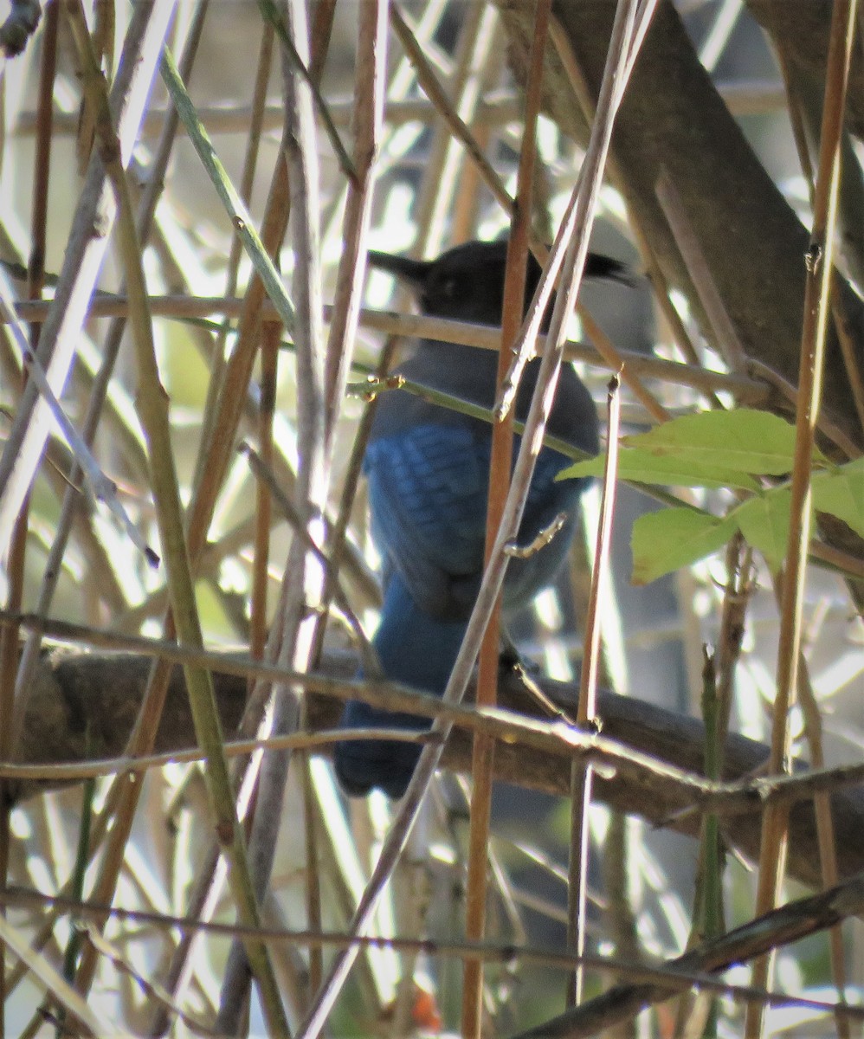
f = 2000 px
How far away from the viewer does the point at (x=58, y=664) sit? Approximately 1273 mm
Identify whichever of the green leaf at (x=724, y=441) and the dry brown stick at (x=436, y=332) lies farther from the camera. The dry brown stick
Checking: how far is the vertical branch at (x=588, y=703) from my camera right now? Approximately 805 mm
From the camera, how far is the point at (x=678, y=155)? Approximately 1173 mm
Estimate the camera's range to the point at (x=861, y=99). Approximately 1152 mm
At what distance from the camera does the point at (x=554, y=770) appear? Approximately 1229 mm
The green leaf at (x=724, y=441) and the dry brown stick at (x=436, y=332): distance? Approximately 183 mm
